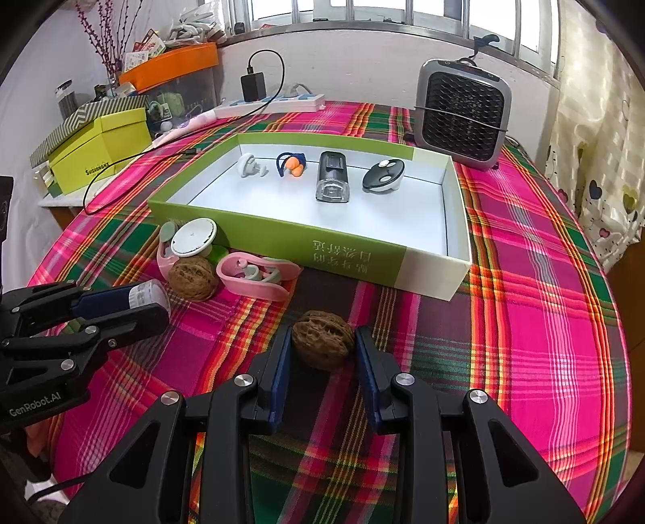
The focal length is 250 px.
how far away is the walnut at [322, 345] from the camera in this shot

It's 104 mm away.

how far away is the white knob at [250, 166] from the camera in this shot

It's 232 mm away.

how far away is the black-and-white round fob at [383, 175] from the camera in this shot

It's 201 mm away.

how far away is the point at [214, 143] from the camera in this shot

It's 333 mm away.

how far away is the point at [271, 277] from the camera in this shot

It's 141 mm away.

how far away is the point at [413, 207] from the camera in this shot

It's 198 mm away.

